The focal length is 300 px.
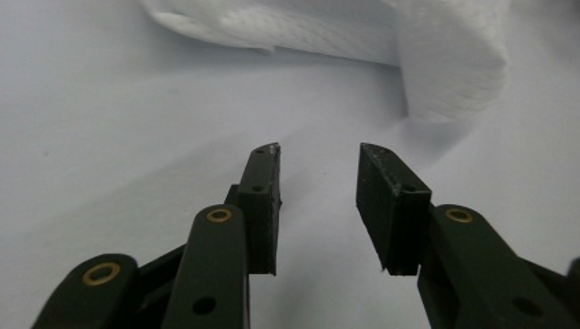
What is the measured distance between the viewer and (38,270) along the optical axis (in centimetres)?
10.5

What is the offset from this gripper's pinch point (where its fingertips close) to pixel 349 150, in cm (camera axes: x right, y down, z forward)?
(2.1, -0.9, 4.2)

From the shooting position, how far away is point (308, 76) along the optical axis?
16.3 cm

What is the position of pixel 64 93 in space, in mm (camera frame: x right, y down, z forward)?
(-98, -31, 128)

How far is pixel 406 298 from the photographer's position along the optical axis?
0.14 meters

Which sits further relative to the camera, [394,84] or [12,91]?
[394,84]

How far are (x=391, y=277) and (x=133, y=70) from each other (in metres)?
0.15

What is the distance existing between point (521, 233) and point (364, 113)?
0.361 ft

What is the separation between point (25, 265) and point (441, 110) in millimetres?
193

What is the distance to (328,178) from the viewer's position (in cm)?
14.5

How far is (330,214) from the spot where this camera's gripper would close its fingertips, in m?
0.04

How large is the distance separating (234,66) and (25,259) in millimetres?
118

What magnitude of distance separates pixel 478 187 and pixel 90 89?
204 millimetres

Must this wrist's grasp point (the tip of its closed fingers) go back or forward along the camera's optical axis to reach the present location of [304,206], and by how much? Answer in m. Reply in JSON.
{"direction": "forward", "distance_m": 0.026}

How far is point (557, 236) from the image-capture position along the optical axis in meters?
0.17

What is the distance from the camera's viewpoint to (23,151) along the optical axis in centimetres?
11.7

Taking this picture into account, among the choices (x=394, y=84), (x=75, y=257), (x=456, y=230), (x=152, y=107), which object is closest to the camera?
(x=456, y=230)

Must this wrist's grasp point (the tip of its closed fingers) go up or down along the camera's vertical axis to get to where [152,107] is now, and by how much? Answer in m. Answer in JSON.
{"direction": "up", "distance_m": 0.028}

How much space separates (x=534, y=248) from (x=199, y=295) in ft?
0.62

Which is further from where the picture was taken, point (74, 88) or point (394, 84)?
point (394, 84)

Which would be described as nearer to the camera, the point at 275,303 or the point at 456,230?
the point at 456,230

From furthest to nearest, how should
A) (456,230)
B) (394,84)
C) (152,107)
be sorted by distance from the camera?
1. (394,84)
2. (152,107)
3. (456,230)

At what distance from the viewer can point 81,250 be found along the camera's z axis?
0.362ft

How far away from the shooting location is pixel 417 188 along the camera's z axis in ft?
0.24

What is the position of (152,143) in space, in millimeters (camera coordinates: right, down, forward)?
(-60, -9, 130)

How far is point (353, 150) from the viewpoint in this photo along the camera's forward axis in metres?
0.15

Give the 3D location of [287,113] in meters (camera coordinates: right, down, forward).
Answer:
(-0.001, -0.026, 0.152)
